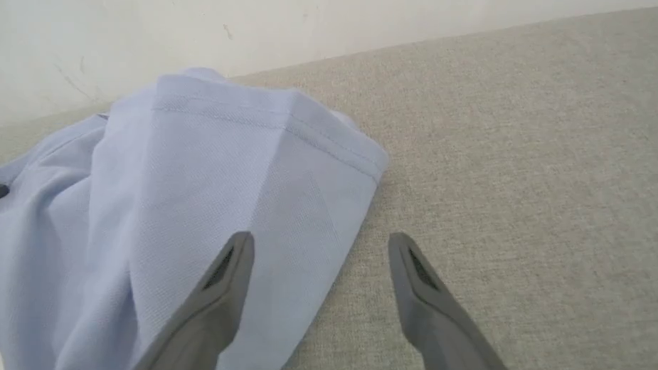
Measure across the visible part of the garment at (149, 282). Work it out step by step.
Actual size: about 18.8 cm
Edges: (1, 352), (381, 174)
Size in pixels = sqrt((381 - 1)^2 + (352 - 174)^2) = 420 px
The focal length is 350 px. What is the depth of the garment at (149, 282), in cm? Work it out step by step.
Distance from the camera = focal length * actual size / size in pixels = 350 * 18.8 / 420 = 15.7 cm
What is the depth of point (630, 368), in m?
0.132
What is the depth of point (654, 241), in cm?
16.1
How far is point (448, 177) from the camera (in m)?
0.209
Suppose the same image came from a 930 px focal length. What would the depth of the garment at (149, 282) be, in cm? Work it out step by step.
Distance from the camera = focal length * actual size / size in pixels = 930 * 18.8 / 420 = 41.6 cm
